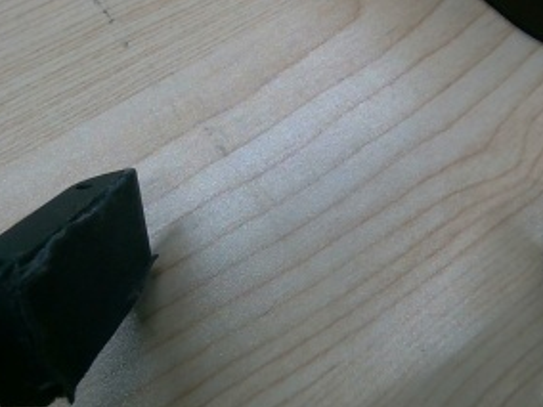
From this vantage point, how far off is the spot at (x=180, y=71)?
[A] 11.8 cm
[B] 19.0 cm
A
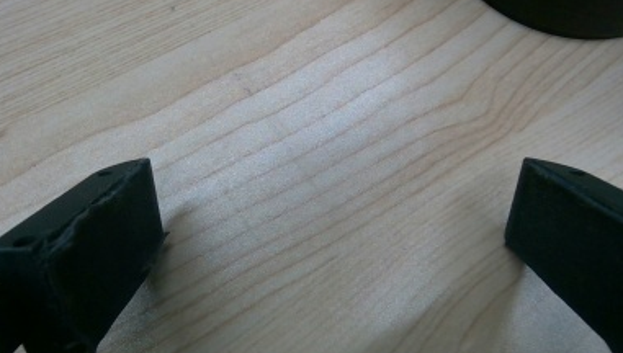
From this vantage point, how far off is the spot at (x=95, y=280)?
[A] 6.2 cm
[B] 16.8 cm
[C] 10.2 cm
A
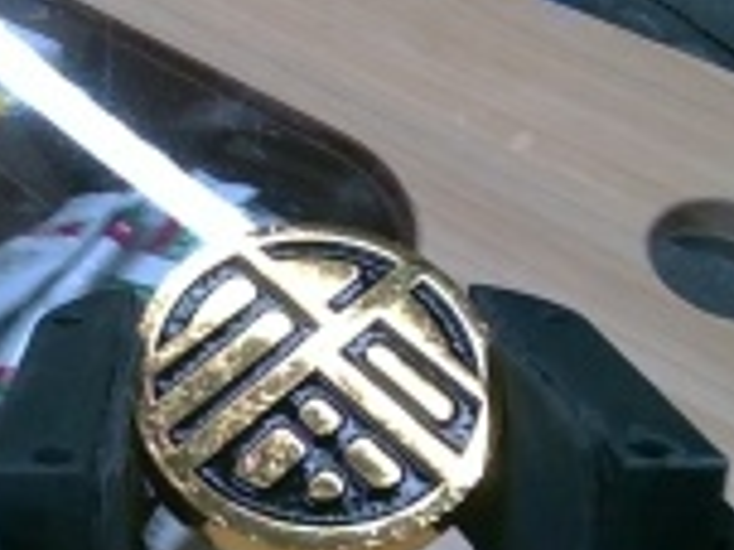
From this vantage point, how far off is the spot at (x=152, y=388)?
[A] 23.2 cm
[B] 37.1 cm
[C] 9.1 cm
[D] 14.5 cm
C
